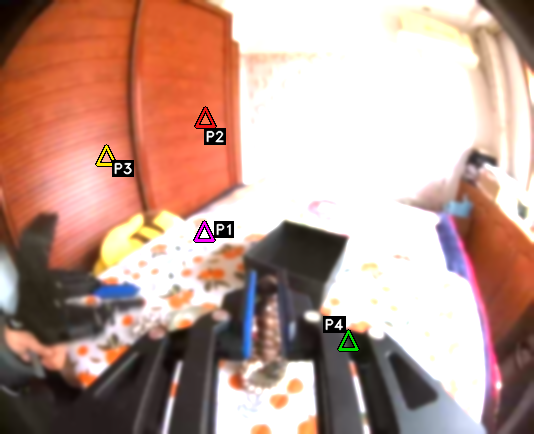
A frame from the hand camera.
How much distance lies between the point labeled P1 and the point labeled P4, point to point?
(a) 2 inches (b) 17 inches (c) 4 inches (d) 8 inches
b
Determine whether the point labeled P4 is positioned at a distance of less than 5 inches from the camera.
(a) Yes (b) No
a
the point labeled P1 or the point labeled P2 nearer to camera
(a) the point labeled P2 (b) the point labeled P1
b
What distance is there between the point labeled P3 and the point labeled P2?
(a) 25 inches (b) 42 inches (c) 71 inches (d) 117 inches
a
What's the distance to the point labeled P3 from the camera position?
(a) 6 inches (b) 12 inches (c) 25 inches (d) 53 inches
c
